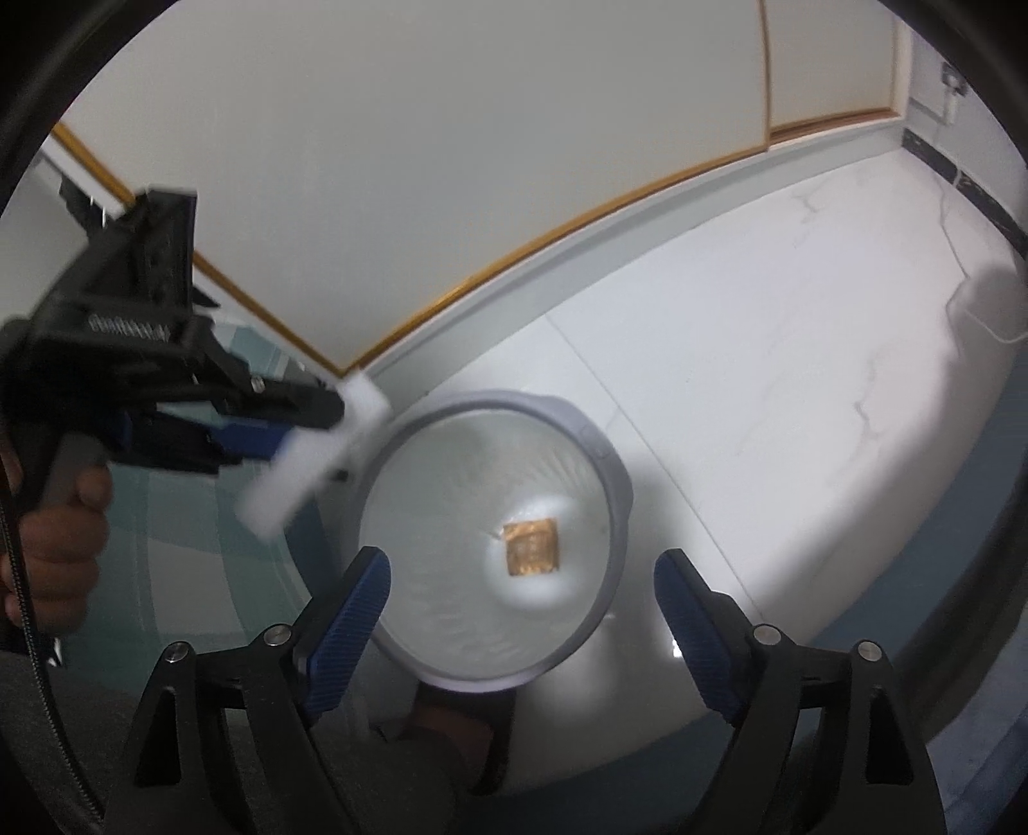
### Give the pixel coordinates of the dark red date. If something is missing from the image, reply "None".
None

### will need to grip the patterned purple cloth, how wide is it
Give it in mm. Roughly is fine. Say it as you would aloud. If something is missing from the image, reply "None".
None

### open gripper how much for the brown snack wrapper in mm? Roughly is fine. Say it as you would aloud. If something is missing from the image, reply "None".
sixty-two millimetres

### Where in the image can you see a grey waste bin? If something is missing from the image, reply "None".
<603, 450>

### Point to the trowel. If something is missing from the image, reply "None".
None

